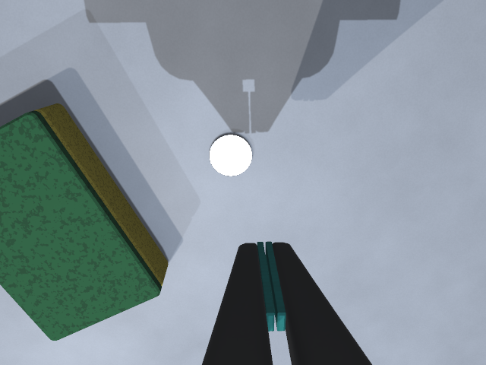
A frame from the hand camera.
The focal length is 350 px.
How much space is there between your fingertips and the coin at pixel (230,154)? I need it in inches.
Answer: 2.9
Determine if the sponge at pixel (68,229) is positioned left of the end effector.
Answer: yes
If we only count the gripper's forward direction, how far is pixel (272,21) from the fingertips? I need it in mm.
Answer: 76
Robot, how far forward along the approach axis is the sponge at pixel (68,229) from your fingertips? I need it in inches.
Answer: 1.7
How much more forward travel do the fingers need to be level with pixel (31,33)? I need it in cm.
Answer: 7.5
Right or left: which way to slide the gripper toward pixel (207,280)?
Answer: left
